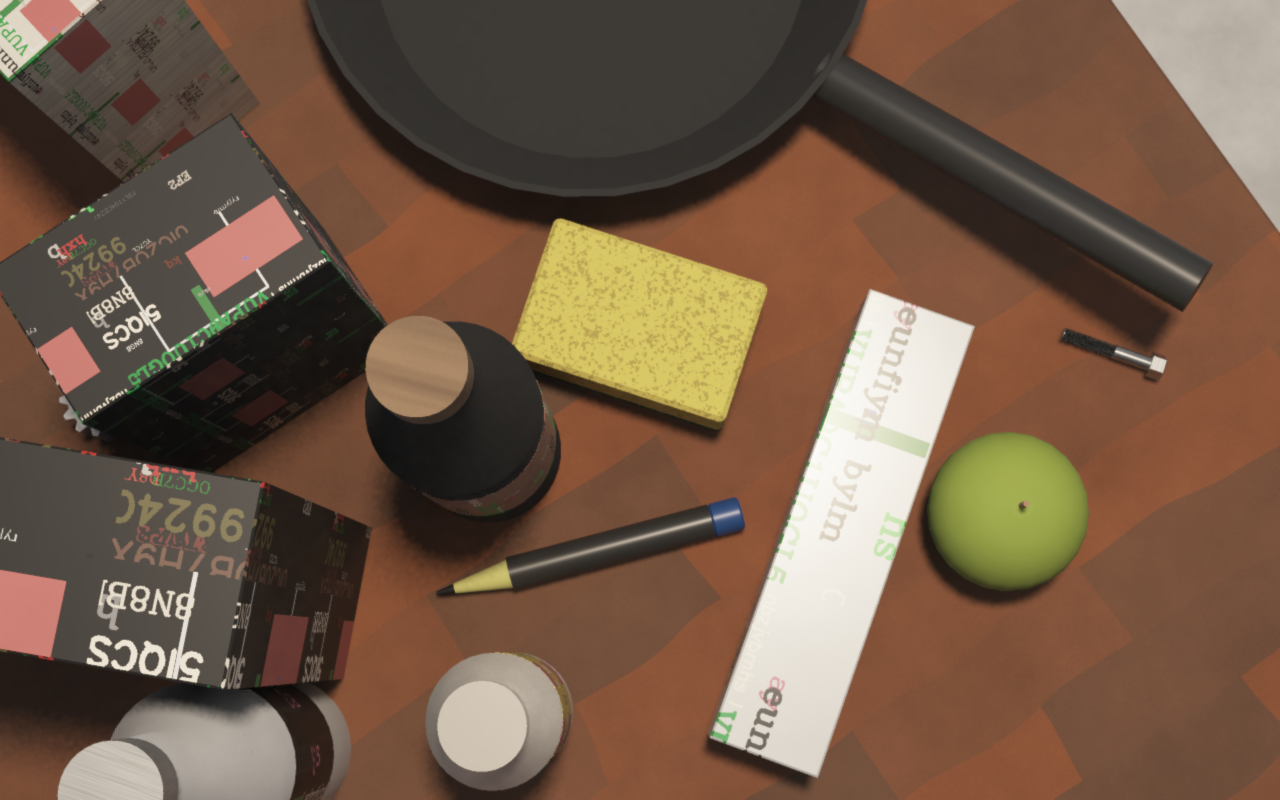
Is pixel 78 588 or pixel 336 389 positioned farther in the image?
pixel 336 389

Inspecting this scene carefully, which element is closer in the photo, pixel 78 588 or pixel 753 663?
pixel 78 588

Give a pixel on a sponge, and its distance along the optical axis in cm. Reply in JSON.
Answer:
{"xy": [639, 324], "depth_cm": 73.8}

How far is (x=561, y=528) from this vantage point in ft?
2.507

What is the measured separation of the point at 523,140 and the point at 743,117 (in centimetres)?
9.4

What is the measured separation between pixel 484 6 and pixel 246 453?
0.215 m

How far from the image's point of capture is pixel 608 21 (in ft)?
2.588

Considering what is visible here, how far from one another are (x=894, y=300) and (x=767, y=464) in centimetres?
8.8

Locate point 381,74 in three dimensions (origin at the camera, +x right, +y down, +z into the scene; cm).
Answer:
(-10.7, -13.4, 76.2)

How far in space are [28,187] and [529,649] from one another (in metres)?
0.290

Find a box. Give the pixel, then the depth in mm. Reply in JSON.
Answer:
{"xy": [840, 533], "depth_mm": 722}

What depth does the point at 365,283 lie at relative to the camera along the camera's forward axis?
2.555 feet

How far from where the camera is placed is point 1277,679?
29.63 inches

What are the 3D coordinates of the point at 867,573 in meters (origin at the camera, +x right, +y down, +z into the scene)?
(0.089, 0.068, 0.720)

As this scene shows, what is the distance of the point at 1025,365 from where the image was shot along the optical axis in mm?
771

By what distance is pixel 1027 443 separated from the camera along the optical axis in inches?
28.33

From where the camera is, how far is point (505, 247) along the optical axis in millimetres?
780

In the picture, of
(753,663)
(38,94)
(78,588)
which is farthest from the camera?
(753,663)

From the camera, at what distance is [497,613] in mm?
760
